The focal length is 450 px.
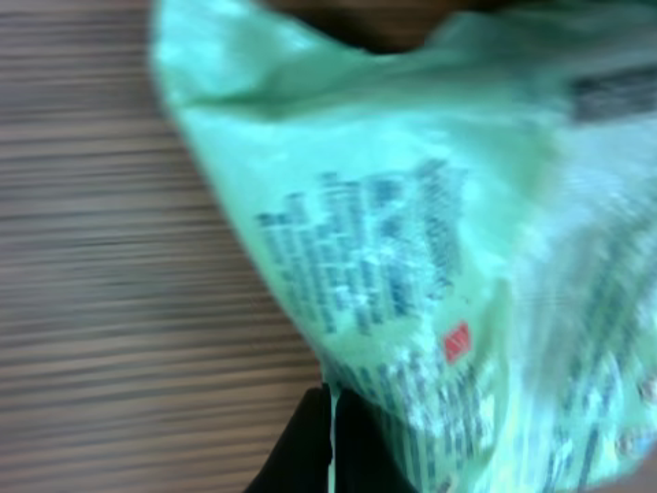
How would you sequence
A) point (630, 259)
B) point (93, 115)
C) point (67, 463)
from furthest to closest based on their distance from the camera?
point (67, 463) > point (630, 259) > point (93, 115)

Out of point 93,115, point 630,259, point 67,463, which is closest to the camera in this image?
point 93,115

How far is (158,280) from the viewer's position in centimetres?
8.5

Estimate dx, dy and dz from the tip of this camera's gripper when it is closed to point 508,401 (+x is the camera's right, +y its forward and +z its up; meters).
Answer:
(0.039, 0.002, 0.001)

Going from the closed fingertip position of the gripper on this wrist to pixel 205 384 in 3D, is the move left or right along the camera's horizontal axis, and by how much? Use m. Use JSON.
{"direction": "left", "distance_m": 0.030}

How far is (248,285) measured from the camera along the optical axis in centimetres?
8.9

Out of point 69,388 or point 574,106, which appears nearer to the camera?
point 574,106

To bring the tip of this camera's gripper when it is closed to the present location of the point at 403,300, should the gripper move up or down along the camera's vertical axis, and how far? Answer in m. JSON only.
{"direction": "up", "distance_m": 0.025}

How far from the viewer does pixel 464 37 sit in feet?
0.209

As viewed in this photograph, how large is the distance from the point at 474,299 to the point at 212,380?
6.3 centimetres

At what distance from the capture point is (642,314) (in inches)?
3.58

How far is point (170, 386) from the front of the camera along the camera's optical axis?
10.6 centimetres

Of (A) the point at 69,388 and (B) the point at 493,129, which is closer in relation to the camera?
(B) the point at 493,129

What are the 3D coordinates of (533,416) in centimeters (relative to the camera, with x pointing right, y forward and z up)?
(4.7, 10.0, -3.9)

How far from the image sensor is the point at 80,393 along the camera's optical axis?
0.104 m

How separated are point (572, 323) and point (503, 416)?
0.083 ft

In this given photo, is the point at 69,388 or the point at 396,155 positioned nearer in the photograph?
the point at 396,155

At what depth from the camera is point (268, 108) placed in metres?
0.065

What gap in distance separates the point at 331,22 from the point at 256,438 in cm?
10.8

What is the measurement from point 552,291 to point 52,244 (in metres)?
0.094

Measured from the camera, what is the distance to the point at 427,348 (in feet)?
0.283

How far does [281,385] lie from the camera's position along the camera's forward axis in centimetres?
11.0

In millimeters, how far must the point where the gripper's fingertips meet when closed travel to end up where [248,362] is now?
22

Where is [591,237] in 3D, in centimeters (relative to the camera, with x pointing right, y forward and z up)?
(4.9, 8.2, 0.2)

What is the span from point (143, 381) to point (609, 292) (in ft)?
0.340

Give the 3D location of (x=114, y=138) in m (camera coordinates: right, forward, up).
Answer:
(-0.033, 0.067, 0.016)
